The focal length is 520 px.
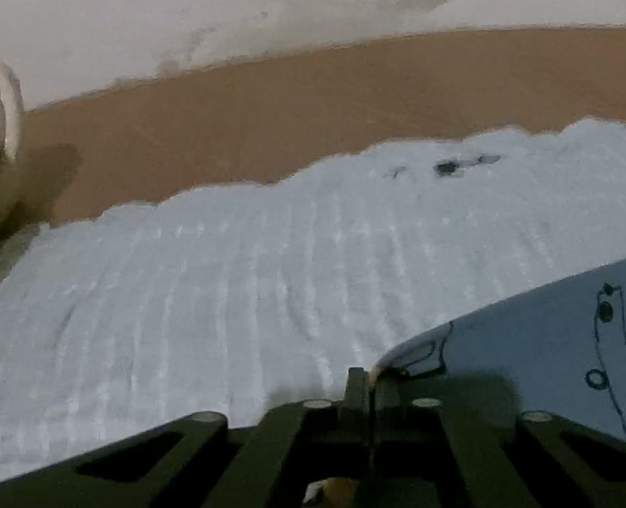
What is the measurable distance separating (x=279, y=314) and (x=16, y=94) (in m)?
0.47

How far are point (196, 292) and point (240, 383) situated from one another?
0.09 meters

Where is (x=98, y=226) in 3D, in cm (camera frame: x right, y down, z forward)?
(-19.1, -2.4, 42.6)

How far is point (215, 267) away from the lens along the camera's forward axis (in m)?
0.34

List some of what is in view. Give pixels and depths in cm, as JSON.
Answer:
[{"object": "light blue ribbed blanket", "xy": [228, 277], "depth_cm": 33.3}]

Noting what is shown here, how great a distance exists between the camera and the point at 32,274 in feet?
1.25

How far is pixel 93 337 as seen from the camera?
306mm

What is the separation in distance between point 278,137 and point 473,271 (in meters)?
0.43

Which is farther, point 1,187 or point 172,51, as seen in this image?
point 172,51

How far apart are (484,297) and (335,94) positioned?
1.893 ft

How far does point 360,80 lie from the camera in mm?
824

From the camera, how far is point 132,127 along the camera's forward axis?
2.700 feet

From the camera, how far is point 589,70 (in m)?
0.76

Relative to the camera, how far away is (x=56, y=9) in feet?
3.40

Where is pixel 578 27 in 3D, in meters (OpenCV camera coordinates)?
(0.631, -0.561, 1.035)

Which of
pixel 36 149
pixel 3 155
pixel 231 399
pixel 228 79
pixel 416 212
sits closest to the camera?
pixel 231 399

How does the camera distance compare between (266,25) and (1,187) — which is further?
(266,25)

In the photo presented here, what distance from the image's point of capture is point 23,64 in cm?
110.6
